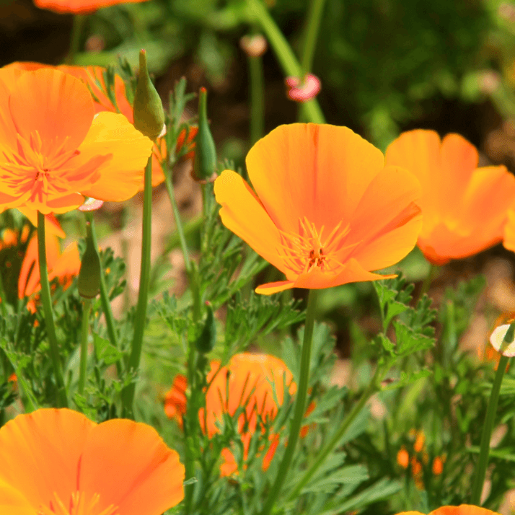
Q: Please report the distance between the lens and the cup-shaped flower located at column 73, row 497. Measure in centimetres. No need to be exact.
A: 33 cm
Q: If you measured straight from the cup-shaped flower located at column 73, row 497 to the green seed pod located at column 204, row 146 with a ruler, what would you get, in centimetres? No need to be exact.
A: 11 cm
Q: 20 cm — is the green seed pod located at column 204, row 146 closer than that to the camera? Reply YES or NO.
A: NO
